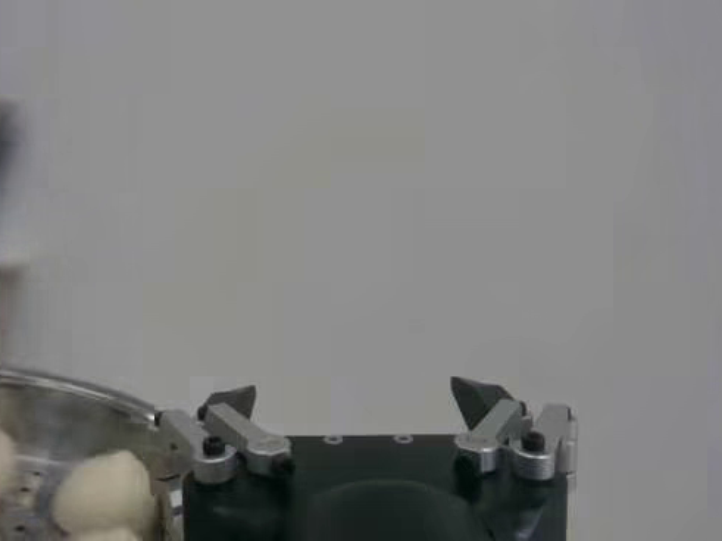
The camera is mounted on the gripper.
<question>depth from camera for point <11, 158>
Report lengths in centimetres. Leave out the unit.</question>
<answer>91</answer>
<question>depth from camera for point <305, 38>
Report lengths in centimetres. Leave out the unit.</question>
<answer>72</answer>
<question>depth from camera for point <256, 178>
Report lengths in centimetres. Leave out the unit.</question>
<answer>70</answer>
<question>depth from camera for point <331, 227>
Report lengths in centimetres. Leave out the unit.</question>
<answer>65</answer>
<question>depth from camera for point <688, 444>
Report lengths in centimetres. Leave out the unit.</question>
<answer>48</answer>
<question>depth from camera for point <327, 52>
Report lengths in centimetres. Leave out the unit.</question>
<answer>71</answer>
